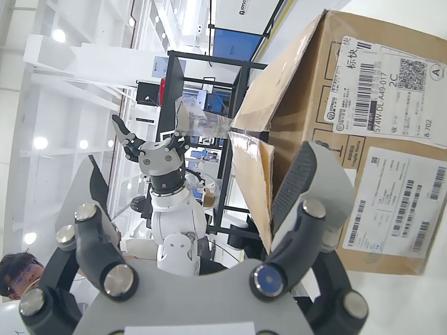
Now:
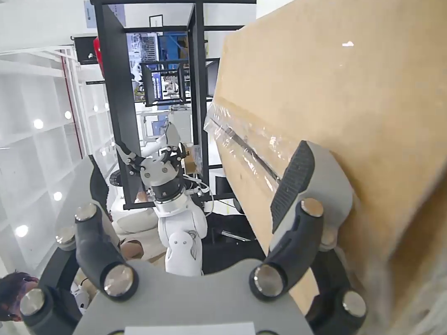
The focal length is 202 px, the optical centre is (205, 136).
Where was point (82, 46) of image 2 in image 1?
[143, 89]
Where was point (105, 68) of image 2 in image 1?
[164, 99]
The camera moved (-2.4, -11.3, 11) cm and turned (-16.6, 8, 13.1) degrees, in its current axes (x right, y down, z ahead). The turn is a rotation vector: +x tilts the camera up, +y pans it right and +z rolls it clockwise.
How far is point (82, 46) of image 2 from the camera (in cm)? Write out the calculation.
Match in image 1: (143, 89)
Lens distortion: too large to triangulate
Depth ≈ 323.6 cm
